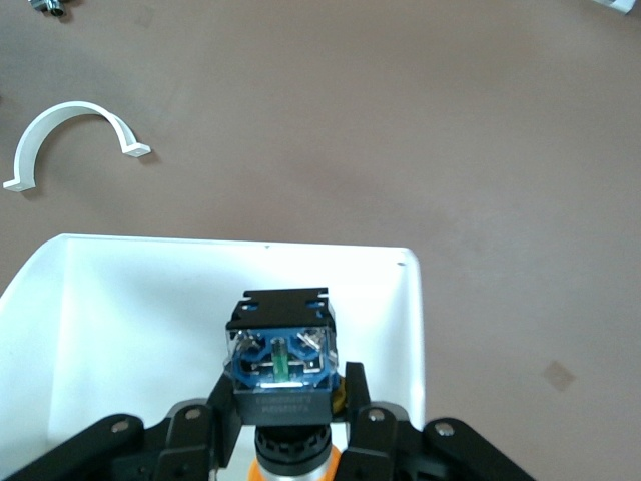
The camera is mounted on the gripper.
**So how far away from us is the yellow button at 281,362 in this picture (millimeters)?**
about 127 millimeters

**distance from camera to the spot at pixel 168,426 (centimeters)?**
about 12 centimeters

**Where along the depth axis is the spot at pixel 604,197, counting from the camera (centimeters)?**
about 44 centimeters

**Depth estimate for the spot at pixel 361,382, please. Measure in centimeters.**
about 14 centimeters

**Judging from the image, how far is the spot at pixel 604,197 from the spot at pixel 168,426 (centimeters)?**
about 51 centimeters

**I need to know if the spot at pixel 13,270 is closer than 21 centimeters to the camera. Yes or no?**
no

